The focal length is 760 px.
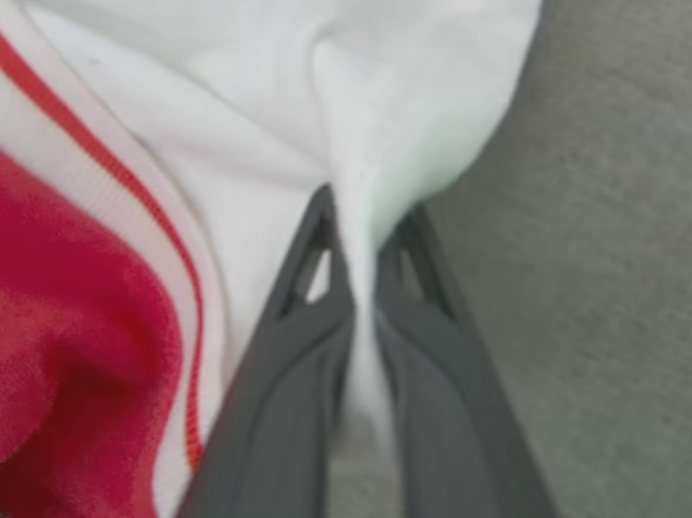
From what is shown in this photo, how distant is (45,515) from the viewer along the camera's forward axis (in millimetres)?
140

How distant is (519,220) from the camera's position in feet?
0.465

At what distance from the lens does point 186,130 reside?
13.1 centimetres

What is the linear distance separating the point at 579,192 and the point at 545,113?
0.017m

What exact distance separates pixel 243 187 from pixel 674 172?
79 millimetres

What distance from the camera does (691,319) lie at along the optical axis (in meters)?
0.134

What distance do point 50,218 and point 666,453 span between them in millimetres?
110

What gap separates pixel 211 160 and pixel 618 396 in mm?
82

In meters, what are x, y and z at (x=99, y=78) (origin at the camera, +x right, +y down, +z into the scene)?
(-0.044, -0.032, 0.131)

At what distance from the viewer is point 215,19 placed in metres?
0.146

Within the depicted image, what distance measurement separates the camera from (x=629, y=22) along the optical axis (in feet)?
0.471

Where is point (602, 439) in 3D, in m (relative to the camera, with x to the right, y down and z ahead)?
(0.044, 0.031, 0.134)

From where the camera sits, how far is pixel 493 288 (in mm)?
141

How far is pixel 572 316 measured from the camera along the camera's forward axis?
0.452 ft

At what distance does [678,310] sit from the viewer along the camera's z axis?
135 millimetres

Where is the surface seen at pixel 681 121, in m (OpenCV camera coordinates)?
(0.063, -0.026, 0.139)
